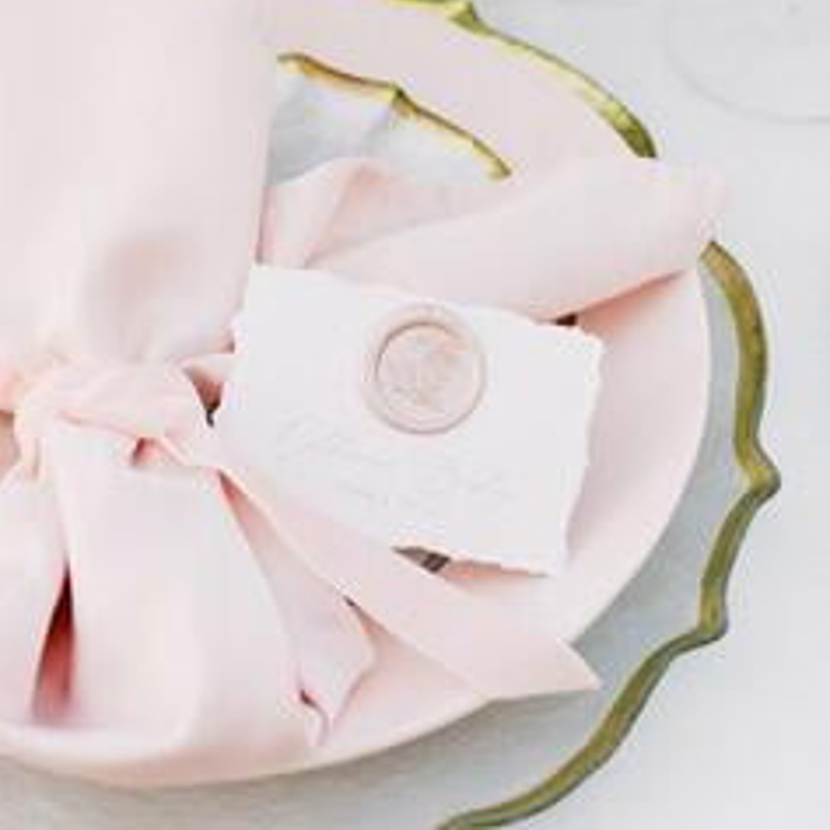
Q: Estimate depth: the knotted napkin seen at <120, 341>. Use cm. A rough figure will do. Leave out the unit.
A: 108
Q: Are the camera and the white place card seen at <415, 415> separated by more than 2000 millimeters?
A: No.
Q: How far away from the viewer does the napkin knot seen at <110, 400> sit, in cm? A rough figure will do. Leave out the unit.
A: 106
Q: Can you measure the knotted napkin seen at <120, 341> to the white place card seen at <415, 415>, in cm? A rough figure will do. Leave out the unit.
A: 8
